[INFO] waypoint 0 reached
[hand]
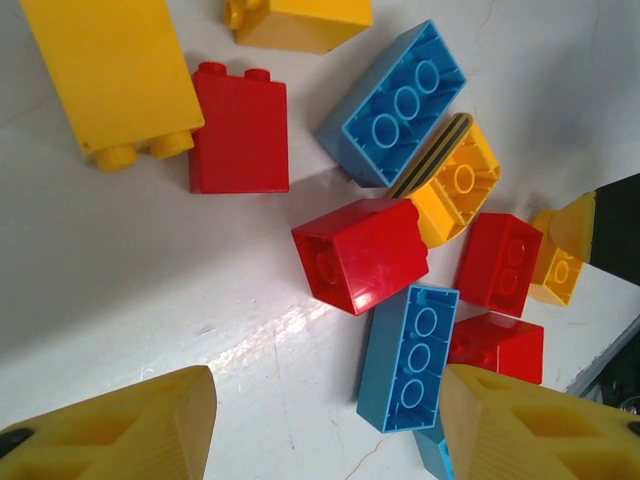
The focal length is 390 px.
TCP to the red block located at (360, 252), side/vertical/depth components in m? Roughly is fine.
right 0.01 m, up 0.01 m and forward 0.05 m
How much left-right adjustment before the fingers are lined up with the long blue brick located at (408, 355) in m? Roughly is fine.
right 0.04 m
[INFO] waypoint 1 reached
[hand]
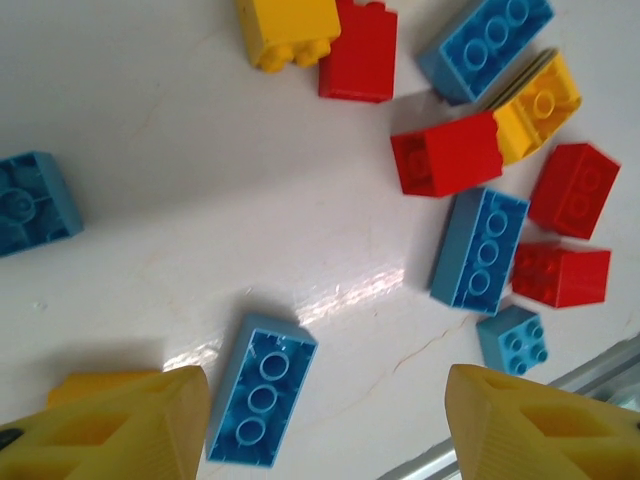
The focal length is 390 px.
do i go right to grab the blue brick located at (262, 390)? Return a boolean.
false
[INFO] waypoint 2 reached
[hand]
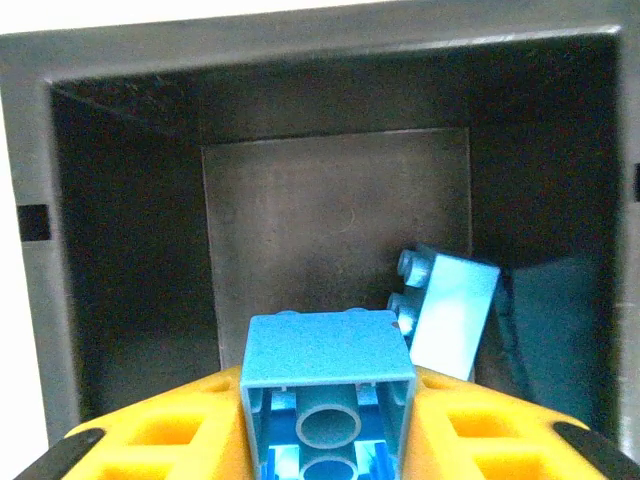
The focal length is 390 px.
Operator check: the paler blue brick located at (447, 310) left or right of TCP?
right
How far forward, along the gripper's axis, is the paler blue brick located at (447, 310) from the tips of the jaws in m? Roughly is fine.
roughly 0.03 m
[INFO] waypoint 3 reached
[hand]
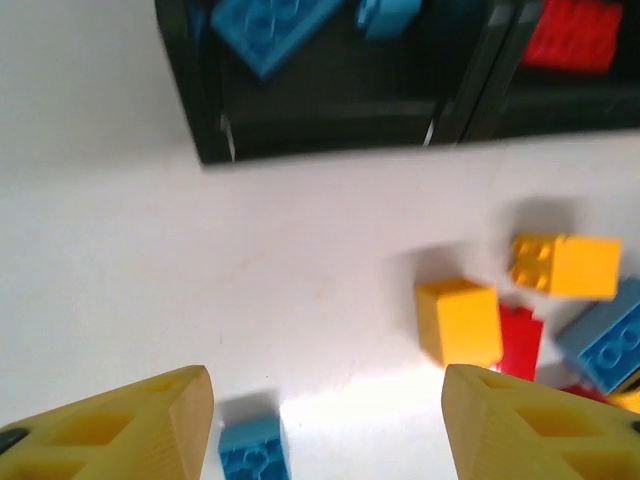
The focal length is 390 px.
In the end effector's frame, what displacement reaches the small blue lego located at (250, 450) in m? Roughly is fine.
left 0.04 m, down 0.11 m and forward 0.06 m
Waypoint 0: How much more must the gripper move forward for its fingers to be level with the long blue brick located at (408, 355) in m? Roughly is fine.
roughly 0.06 m
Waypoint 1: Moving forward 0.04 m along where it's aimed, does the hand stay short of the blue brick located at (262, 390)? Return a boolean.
true
